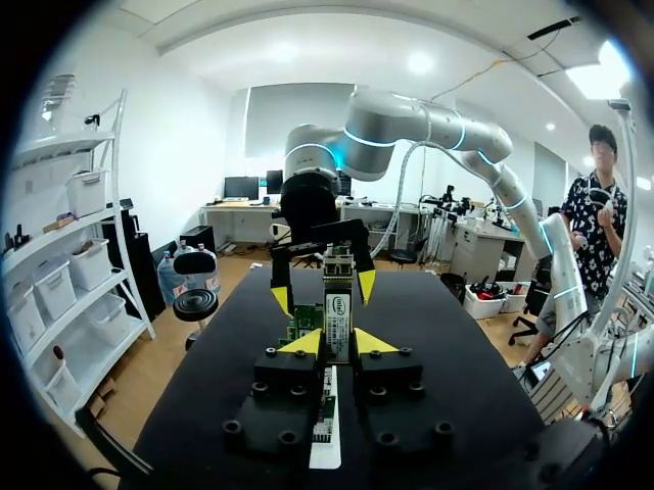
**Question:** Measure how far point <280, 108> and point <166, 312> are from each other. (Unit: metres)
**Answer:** Around 3.03 m

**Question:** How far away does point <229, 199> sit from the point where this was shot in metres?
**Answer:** Around 2.95 m

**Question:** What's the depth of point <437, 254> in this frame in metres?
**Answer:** Around 2.68 m

